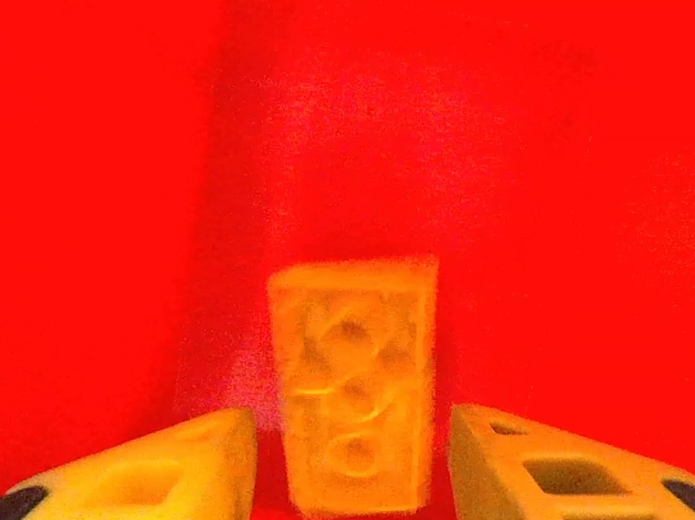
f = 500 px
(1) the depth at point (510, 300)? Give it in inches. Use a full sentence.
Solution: Point (510, 300) is at a depth of 5.3 in.
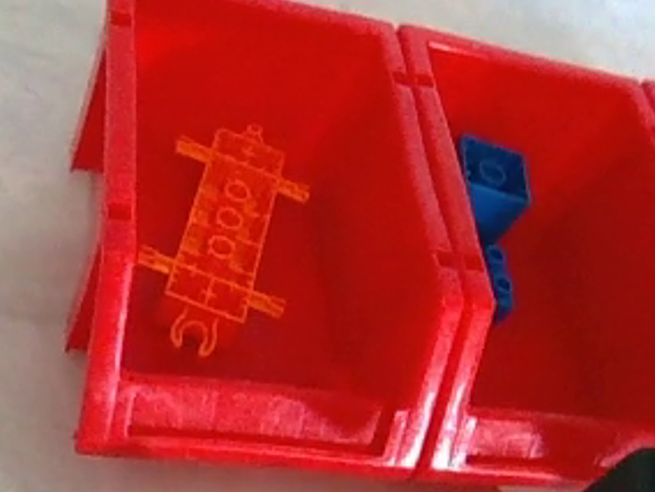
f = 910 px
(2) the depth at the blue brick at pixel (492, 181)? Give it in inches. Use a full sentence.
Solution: The blue brick at pixel (492, 181) is at a depth of 16.4 in.
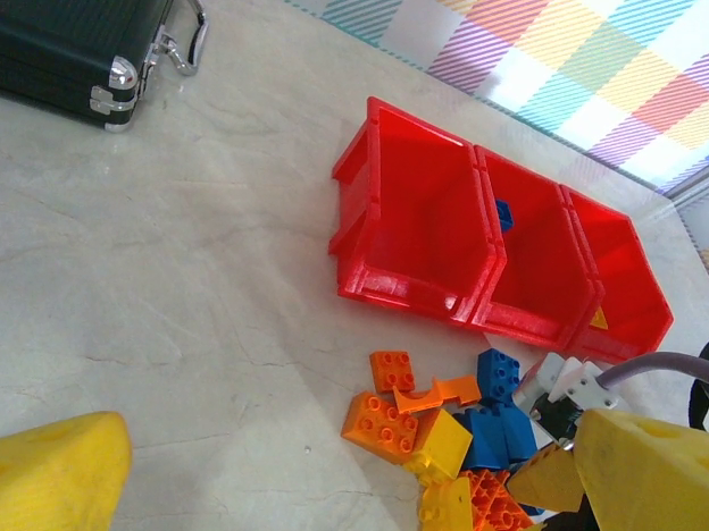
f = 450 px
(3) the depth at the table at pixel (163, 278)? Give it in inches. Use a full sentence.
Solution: The table at pixel (163, 278) is at a depth of 12.1 in.
